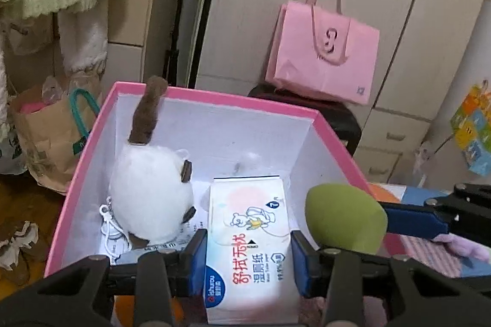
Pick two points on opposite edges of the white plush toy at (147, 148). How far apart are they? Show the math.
True size ≈ 11.7 cm
Endpoints: (143, 96), (156, 243)
Size in the image = √((156 − 143)² + (243 − 96)²) = 148 px
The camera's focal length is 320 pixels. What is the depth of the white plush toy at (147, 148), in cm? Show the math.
Depth = focal length × true size ÷ size in the image = 320 × 11.7 ÷ 148 = 25.3 cm
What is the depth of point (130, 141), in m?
0.245
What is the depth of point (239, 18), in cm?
90.3
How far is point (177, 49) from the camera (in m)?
1.191
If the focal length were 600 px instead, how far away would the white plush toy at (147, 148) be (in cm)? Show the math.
Depth = focal length × true size ÷ size in the image = 600 × 11.7 ÷ 148 = 47.4 cm
